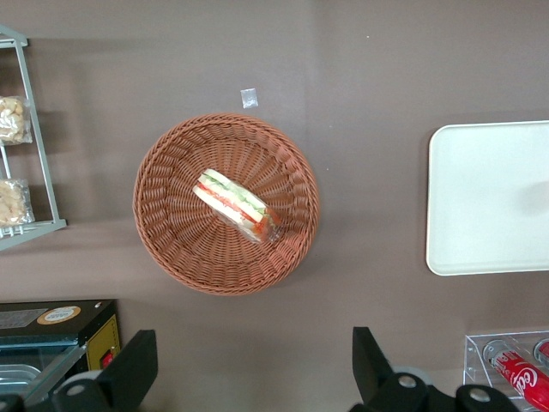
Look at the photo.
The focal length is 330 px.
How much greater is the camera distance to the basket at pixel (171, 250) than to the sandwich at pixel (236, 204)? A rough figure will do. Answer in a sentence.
The basket at pixel (171, 250) is 9 cm farther back.

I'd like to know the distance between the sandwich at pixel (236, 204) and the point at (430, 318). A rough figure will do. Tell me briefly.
approx 43 cm

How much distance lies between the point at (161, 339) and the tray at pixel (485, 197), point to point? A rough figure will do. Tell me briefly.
approx 65 cm

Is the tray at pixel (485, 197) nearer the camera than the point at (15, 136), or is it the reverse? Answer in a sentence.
I'd say the point at (15, 136).

